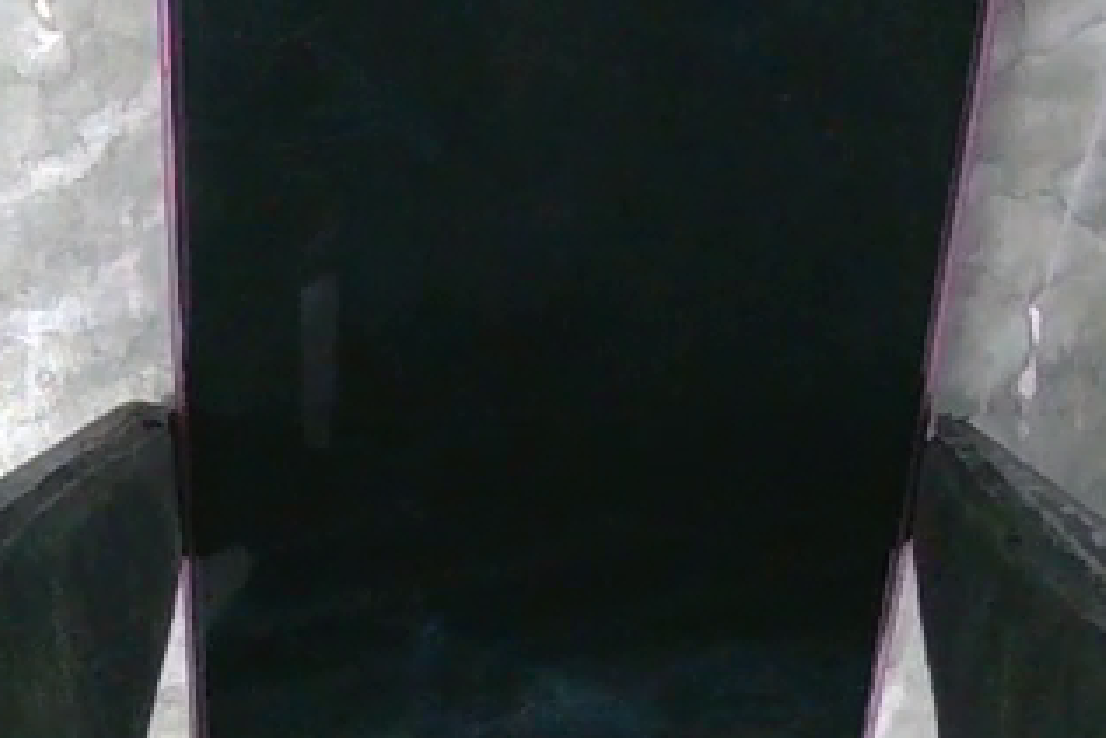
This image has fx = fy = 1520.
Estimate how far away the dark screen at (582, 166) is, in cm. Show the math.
True size ≈ 7.3 cm
Opposite edges: (169, 166), (964, 166)
Size in the image = 964 − 169 = 795 px
Distance from the camera = focal length × true size ÷ size in the image = 1520 × 7.3 ÷ 795 = 14.0 cm
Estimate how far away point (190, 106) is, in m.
0.136
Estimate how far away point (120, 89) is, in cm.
13.9
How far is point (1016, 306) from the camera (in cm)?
15.0
